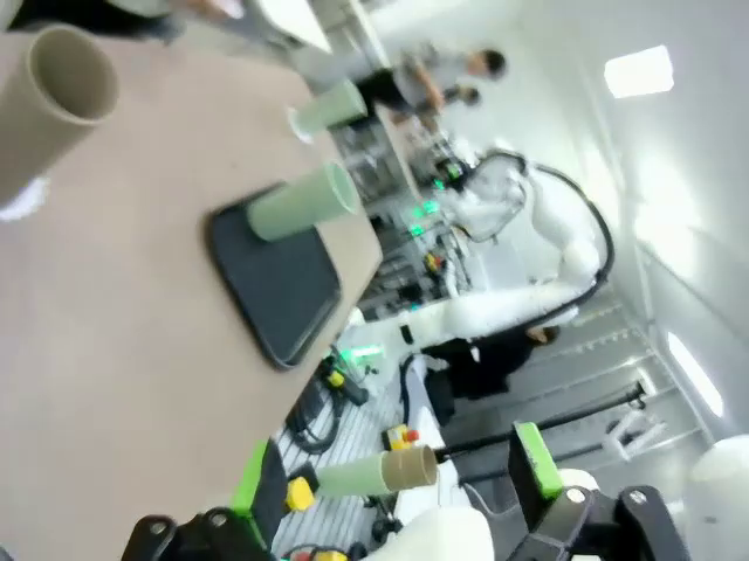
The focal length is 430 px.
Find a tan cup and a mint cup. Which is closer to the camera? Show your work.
Tan cup: at (61, 90), depth ≈ 24.5 cm
Mint cup: at (323, 195), depth ≈ 60.3 cm
Comparison: 24.5 < 60.3
Closer to the camera: tan cup
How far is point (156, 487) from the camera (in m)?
0.34
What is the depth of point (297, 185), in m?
0.62
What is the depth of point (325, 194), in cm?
60.2
